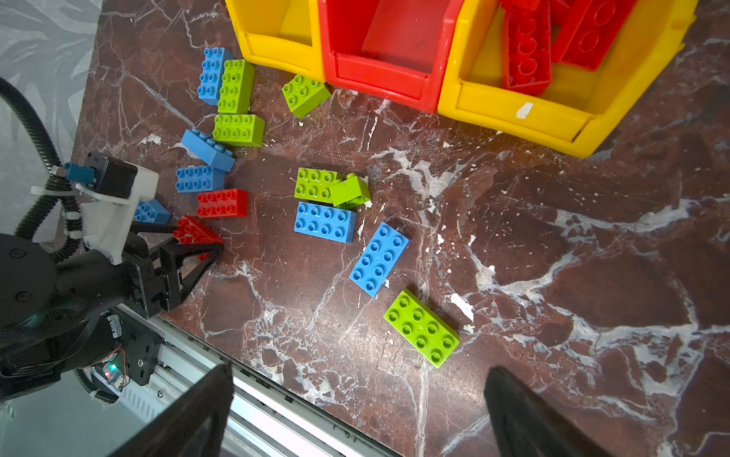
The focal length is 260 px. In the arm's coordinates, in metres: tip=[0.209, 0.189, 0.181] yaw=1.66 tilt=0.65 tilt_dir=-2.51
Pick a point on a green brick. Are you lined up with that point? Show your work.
Green brick: at (422, 327)
Spot straight below the gripper: (413, 301)
Gap right in the picture: about 0.008 m
Gap up in the picture: about -0.022 m
Picture right, in the arm's axes = (cos(yaw), sin(yaw)) = (cos(1.66), sin(1.66)) = (-0.089, 0.996)
Picture up, in the arm's axes = (-sin(yaw), cos(yaw)) = (-0.996, -0.089)
Move = gap right * picture right + gap up * picture up = 0.008 * (-0.089, 0.996) + (-0.022) * (-0.996, -0.089) = (0.021, 0.010) m
Goal = tip + move = (0.209, 0.189) + (0.021, 0.010) = (0.230, 0.199) m
Distance to move = sqrt(0.021^2 + 0.010^2) = 0.023 m
Lined up (within 0.02 m)? 0.023 >= 0.02, so no
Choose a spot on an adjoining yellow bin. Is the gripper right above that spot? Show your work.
Adjoining yellow bin: at (275, 26)
Spot straight below the gripper: (413, 301)
Gap right in the picture: about -0.165 m
Gap up in the picture: about 0.306 m
Picture right, in the arm's axes = (cos(yaw), sin(yaw)) = (cos(1.66), sin(1.66)) = (-0.089, 0.996)
Picture up, in the arm's axes = (-sin(yaw), cos(yaw)) = (-0.996, -0.089)
Move = gap right * picture right + gap up * picture up = -0.165 * (-0.089, 0.996) + 0.306 * (-0.996, -0.089) = (-0.290, -0.192) m
Goal = tip + move = (0.209, 0.189) + (-0.290, -0.192) = (-0.081, -0.003) m
Distance to move = sqrt((-0.290)^2 + (-0.192)^2) = 0.348 m
Lined up (within 0.02 m)? 0.348 >= 0.02, so no
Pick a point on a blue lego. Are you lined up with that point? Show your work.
Blue lego: at (386, 246)
Spot straight below the gripper: (413, 301)
Gap right in the picture: about -0.025 m
Gap up in the picture: about 0.047 m
Picture right, in the arm's axes = (cos(yaw), sin(yaw)) = (cos(1.66), sin(1.66)) = (-0.089, 0.996)
Picture up, in the arm's axes = (-sin(yaw), cos(yaw)) = (-0.996, -0.089)
Move = gap right * picture right + gap up * picture up = -0.025 * (-0.089, 0.996) + 0.047 * (-0.996, -0.089) = (-0.045, -0.029) m
Goal = tip + move = (0.209, 0.189) + (-0.045, -0.029) = (0.164, 0.160) m
Distance to move = sqrt((-0.045)^2 + (-0.029)^2) = 0.054 m
Lined up (within 0.02 m)? 0.054 >= 0.02, so no
